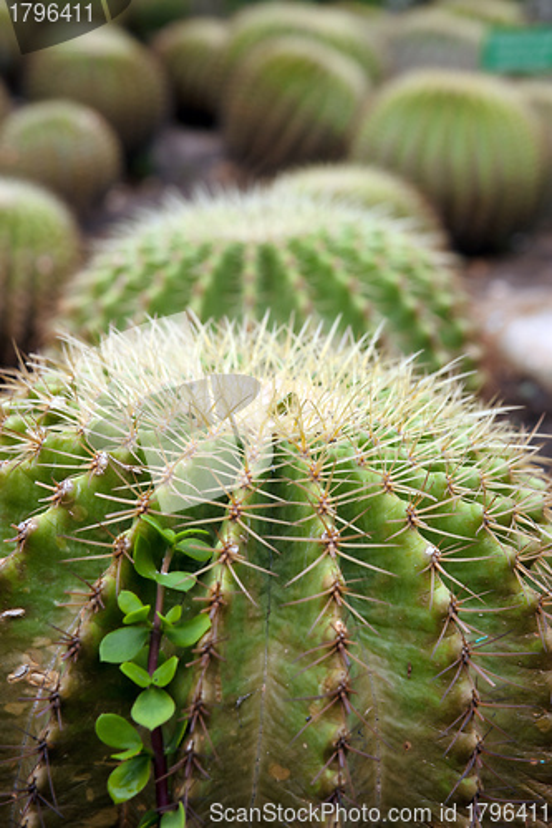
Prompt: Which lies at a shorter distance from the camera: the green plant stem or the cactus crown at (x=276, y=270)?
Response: green plant stem

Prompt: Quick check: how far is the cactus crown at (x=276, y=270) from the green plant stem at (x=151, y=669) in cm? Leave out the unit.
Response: 50.9

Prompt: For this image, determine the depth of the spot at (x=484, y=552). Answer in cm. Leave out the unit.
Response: 66.7

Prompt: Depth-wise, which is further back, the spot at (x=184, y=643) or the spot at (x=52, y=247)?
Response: spot at (x=52, y=247)

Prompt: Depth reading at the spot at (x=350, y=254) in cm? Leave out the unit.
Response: 108.1

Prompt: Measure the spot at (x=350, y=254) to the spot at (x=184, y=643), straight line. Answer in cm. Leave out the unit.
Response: 54.0

